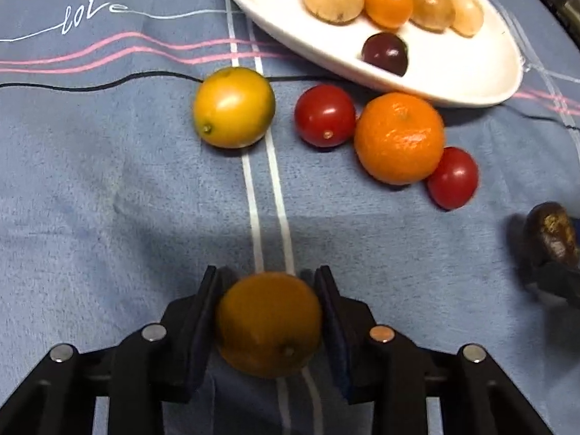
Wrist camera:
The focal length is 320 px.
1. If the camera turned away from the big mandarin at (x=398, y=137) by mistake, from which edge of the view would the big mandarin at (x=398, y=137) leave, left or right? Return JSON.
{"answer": "right"}
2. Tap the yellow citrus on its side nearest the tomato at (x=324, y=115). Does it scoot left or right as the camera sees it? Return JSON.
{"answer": "left"}
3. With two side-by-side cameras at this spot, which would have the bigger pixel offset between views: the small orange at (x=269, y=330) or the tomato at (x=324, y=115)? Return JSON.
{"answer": "the small orange"}
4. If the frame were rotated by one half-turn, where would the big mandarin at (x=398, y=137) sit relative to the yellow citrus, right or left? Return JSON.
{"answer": "left"}
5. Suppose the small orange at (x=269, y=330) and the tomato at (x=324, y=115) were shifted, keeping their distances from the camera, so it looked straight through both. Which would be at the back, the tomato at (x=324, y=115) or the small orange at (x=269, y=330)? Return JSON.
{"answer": "the tomato"}
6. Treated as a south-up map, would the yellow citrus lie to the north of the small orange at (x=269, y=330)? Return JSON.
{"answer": "no"}
